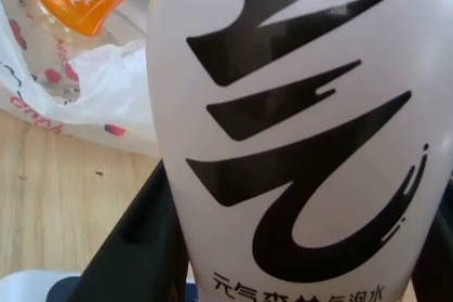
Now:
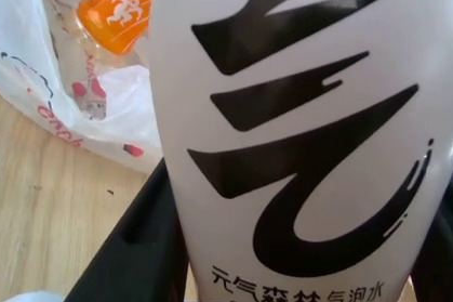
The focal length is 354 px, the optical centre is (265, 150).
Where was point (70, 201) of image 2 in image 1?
[59, 187]
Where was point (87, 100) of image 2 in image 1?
[62, 85]
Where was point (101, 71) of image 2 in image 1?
[73, 55]
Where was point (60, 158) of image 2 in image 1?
[42, 146]
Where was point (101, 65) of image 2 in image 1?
[72, 49]
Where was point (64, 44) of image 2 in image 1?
[30, 32]
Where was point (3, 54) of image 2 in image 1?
out of view
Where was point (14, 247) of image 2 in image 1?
[7, 236]
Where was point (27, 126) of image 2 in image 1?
[3, 118]
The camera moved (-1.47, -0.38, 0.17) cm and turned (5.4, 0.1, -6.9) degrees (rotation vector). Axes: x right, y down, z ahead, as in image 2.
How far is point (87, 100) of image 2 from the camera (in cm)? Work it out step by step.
Match in image 1: (62, 85)
Lens distortion: small
Without the rotation = (62, 85) rotated by (-5.4, -0.1, 6.9) degrees = (72, 95)
Disparity in x = 72 - 87 = -15 px
Pixels from centre = 72 - 265 = -193 px
Depth = (focal length * move right - pixels from centre * move ahead) / disparity = (354 * (-1.47) - (-193) * 0.17) / (-15) = (-520.38 - (-32.81)) / (-15) = -487.57 / (-15) = 32.5 cm
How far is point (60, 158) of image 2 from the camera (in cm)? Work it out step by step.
Match in image 1: (42, 146)
Lens distortion: small
Without the rotation = (42, 146) rotated by (-5.4, -0.1, 6.9) degrees = (41, 152)
Disparity in x = 41 - 60 = -19 px
Pixels from centre = 41 - 265 = -224 px
Depth = (focal length * move right - pixels from centre * move ahead) / disparity = (354 * (-1.47) - (-224) * 0.17) / (-19) = (-520.38 - (-38.08)) / (-19) = -482.3 / (-19) = 25.4 cm
